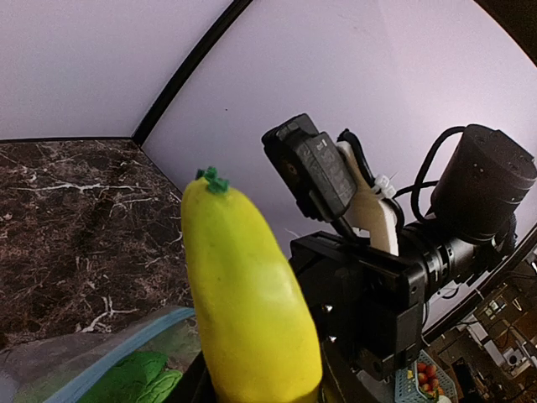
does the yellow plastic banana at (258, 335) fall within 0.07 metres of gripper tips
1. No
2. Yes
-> 2.
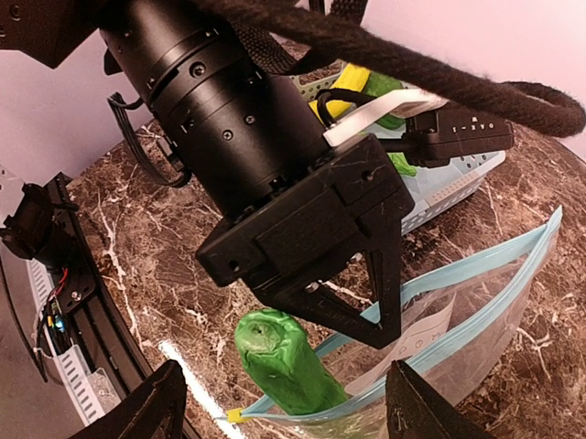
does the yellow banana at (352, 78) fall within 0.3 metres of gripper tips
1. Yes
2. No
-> 2.
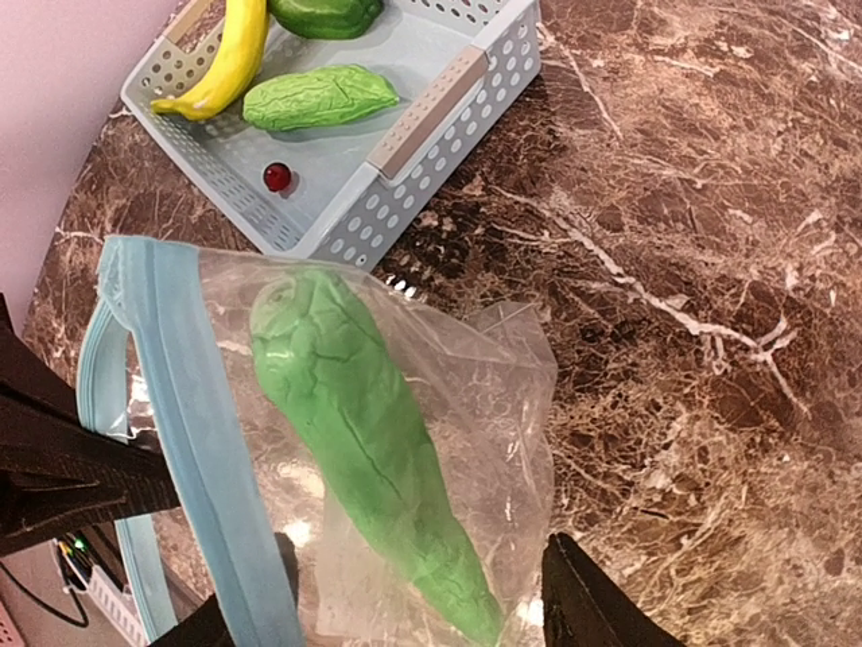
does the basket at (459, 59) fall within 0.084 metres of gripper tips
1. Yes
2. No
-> 2.
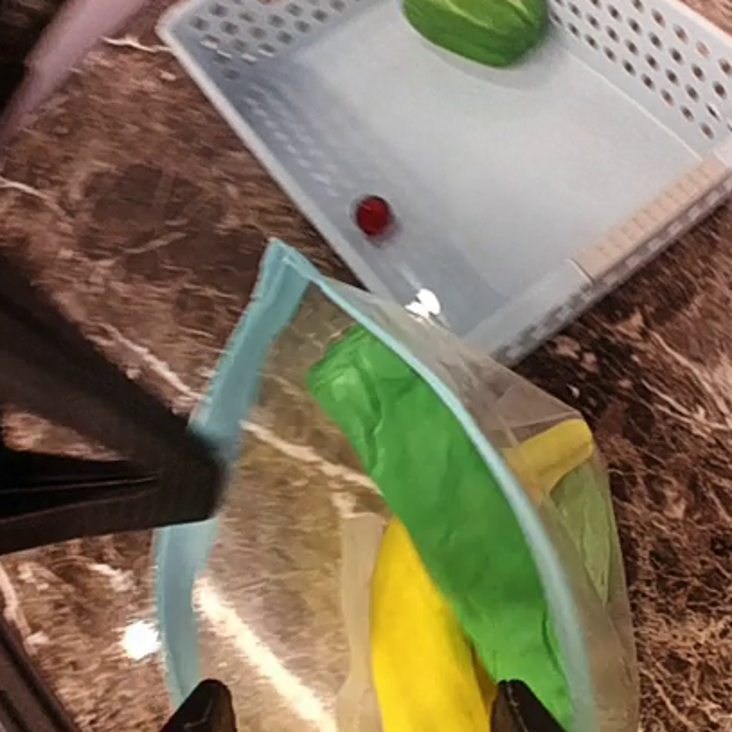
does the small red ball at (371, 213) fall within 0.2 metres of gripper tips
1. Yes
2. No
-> 2.
